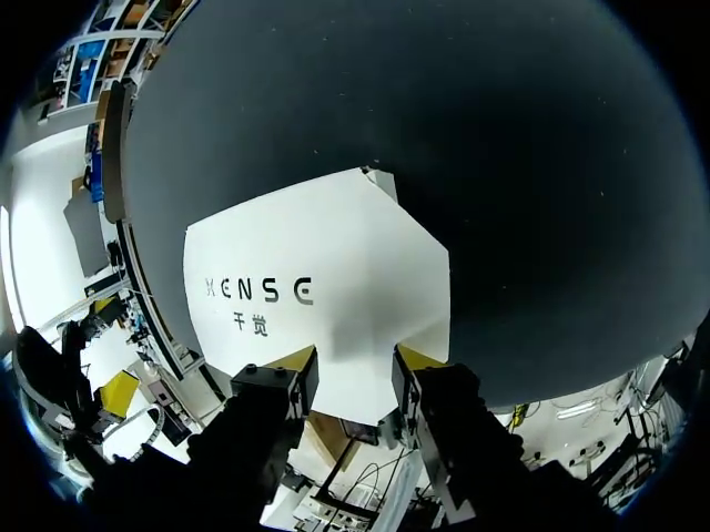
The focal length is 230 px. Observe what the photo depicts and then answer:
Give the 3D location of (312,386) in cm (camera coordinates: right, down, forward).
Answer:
(-2.1, 5.4, 9.5)

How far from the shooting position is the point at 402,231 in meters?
0.106

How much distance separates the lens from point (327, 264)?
0.391ft

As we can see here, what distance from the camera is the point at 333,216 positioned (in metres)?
0.116

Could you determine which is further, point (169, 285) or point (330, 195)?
point (169, 285)

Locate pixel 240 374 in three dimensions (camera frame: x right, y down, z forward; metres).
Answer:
(-0.045, 0.041, 0.075)

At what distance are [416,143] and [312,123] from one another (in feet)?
0.252

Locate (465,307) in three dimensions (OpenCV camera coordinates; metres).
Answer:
(0.071, 0.027, 0.142)

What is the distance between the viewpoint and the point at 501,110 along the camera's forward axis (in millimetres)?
93

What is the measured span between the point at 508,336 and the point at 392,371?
0.092 meters

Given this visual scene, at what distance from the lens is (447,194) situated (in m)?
0.125

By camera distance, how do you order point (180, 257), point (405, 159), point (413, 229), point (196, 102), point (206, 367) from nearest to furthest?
point (413, 229)
point (405, 159)
point (196, 102)
point (180, 257)
point (206, 367)

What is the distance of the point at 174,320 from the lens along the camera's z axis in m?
0.429

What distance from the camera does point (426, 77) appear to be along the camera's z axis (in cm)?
10.3

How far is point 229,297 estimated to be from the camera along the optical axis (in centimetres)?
16.6

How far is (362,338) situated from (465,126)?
13.2 centimetres

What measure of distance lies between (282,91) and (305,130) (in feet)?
0.157

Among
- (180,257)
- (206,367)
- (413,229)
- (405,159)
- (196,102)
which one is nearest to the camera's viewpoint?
(413,229)

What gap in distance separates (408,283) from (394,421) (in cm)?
114.4

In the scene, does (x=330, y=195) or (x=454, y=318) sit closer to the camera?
(x=330, y=195)

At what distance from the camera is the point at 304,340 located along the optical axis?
132mm

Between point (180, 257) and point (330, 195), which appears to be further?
point (180, 257)

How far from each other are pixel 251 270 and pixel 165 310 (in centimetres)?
53.3
